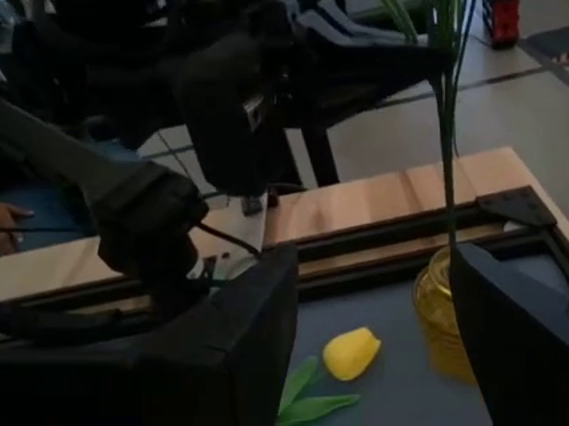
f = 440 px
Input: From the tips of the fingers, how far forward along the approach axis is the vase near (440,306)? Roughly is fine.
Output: Approximately 16cm.
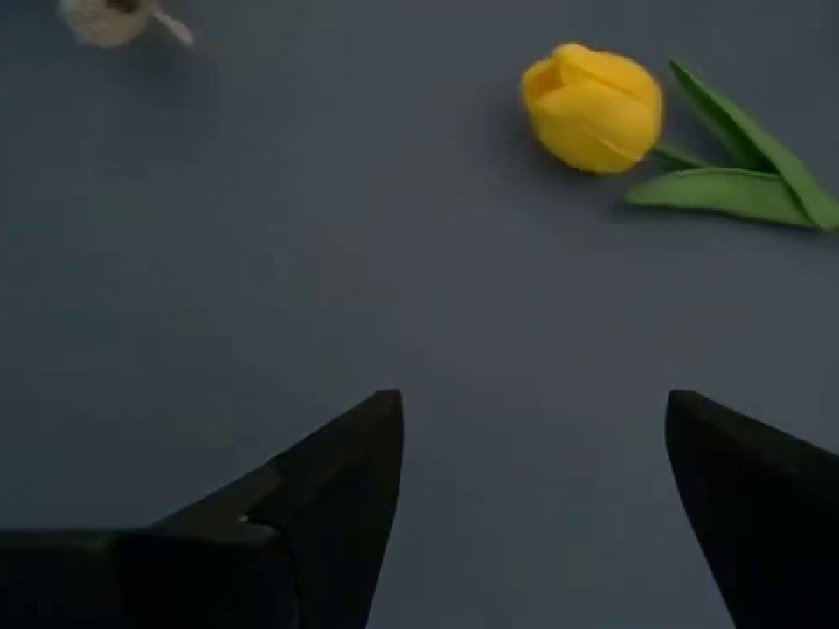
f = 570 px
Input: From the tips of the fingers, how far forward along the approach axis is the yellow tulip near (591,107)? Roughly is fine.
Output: Approximately 8cm.
